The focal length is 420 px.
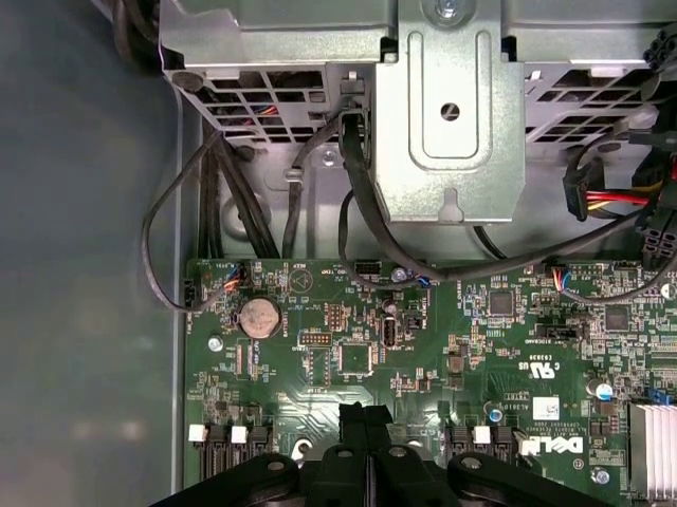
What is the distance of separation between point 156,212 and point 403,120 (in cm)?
11.6

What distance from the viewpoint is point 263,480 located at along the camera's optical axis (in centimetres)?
9.8

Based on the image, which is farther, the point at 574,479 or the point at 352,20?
the point at 574,479

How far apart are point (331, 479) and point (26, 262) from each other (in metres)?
0.10

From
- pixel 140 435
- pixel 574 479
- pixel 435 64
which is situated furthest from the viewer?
pixel 574 479

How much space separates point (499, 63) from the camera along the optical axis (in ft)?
0.44

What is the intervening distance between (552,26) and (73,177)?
16.4 cm

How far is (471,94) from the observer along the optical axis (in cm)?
13.4

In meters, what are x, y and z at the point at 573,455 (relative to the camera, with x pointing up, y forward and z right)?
(-0.099, 0.208, 0.118)

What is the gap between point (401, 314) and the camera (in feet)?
0.70

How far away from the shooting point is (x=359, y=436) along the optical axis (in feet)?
0.41

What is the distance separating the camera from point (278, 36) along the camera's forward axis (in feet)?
0.46

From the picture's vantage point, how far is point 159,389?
0.20 metres

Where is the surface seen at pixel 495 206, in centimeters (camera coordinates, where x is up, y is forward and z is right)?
(1.7, 13.3, 5.0)

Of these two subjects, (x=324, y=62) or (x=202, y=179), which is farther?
(x=202, y=179)

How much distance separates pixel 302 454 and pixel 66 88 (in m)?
0.19

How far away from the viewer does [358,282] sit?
0.21 metres

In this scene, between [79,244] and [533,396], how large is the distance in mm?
211

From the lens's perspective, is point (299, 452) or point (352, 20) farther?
point (299, 452)

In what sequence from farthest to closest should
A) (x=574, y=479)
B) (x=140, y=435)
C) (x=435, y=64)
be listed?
1. (x=574, y=479)
2. (x=140, y=435)
3. (x=435, y=64)

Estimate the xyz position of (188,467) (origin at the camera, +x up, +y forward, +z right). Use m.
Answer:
(-0.107, 0.212, -0.077)

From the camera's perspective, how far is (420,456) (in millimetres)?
116

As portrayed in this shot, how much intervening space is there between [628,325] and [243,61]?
0.22 meters
